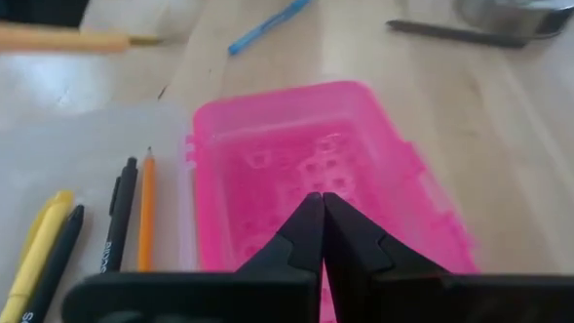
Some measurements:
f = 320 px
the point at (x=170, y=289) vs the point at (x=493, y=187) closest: The point at (x=170, y=289).
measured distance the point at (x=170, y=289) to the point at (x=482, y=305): 3.4 cm.
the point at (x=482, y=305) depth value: 3.4 cm.
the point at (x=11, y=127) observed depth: 26.0 cm.
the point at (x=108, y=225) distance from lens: 20.3 cm.
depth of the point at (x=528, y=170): 22.9 cm.
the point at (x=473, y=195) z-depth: 21.7 cm.
